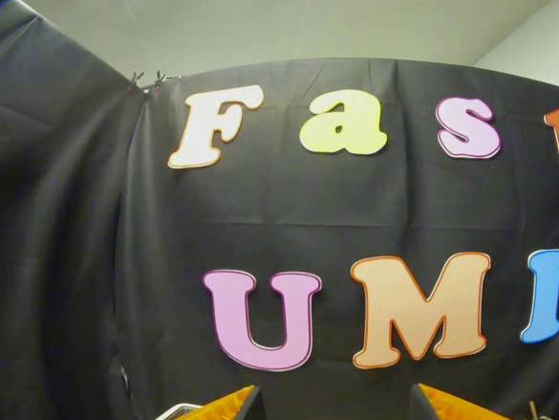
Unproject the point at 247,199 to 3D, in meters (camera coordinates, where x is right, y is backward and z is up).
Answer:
(-0.086, -0.801, 0.032)

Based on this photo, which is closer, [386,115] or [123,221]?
[386,115]

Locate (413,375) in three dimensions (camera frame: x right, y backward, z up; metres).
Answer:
(0.311, -0.583, -0.452)

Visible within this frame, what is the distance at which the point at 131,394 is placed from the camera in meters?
0.780

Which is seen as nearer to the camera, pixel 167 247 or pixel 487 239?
pixel 487 239

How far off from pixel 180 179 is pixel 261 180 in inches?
10.42

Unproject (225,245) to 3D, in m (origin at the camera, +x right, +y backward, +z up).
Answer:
(-0.142, -0.790, -0.102)

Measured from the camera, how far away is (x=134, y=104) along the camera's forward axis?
100.1cm

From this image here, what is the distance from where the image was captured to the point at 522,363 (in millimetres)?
498

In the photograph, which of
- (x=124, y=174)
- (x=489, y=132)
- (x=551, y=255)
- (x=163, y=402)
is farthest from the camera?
(x=124, y=174)

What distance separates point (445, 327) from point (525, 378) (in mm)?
318

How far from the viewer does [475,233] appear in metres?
0.619

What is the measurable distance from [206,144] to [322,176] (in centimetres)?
37.4

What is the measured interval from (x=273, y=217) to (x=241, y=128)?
12.65 inches

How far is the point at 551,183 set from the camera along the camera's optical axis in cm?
57.3

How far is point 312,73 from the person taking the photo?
0.853 metres

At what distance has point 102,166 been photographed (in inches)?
34.12

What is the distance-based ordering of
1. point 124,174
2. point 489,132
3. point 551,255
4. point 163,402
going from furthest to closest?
point 124,174
point 163,402
point 489,132
point 551,255

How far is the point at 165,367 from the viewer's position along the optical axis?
2.542 feet

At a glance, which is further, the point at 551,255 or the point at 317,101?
the point at 317,101

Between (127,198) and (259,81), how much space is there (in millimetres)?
587

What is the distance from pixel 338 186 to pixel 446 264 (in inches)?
13.32

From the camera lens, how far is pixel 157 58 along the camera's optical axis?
203.6cm
